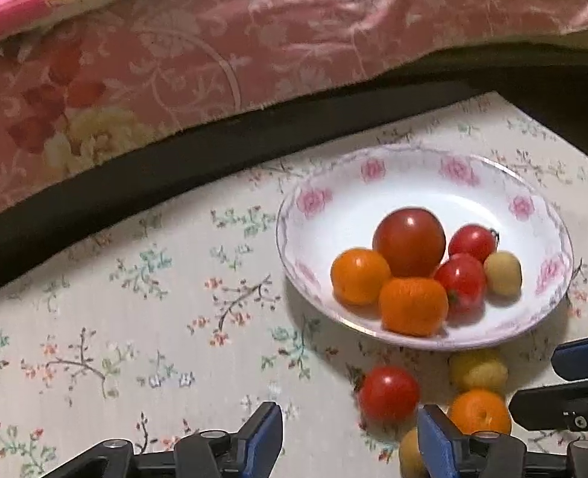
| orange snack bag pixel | Not visible |
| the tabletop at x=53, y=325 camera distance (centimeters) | 27.2 |
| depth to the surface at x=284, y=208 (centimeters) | 28.2 |
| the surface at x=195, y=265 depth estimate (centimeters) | 30.0 |
